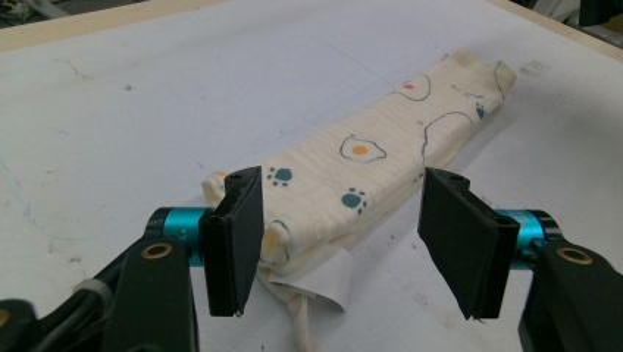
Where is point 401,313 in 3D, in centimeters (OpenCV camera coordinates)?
(4.8, 7.3, 17.0)

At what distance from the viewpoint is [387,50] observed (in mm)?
351

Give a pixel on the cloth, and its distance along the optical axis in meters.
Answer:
(353, 188), 0.180 meters

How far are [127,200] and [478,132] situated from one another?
278 millimetres

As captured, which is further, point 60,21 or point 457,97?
point 60,21

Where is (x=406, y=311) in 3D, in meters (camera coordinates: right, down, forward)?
(0.051, 0.073, 0.171)

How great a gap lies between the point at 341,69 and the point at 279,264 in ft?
0.73

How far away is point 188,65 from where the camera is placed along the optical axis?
282 millimetres

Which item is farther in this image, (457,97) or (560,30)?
(560,30)

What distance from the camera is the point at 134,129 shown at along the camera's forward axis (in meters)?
0.23

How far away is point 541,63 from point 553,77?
0.095ft

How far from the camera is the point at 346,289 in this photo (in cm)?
16.8

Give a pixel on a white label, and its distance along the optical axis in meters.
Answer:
[323,282], 0.161 meters

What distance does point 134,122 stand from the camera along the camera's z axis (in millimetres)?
230

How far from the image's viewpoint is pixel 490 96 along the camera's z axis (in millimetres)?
278

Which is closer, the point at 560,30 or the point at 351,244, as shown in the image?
the point at 351,244

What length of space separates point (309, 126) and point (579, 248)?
0.662ft

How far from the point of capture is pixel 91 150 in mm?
208

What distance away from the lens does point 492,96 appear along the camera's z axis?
0.28 meters
